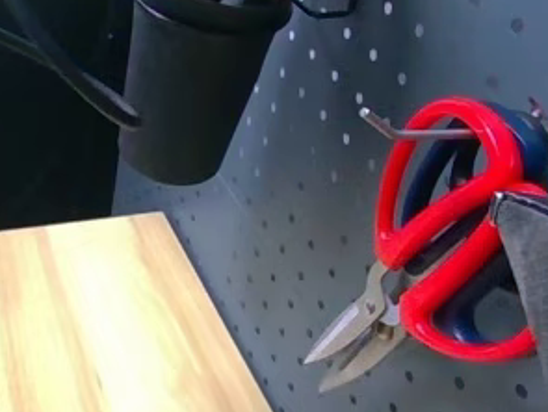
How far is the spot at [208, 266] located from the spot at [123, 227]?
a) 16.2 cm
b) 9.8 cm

b

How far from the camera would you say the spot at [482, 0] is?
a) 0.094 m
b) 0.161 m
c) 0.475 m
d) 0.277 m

d

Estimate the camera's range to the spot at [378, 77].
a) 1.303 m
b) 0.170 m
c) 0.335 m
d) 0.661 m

c

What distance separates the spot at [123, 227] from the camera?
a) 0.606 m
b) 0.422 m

a

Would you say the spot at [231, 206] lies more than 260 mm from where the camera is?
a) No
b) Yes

b

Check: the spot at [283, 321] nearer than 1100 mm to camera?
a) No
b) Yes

b

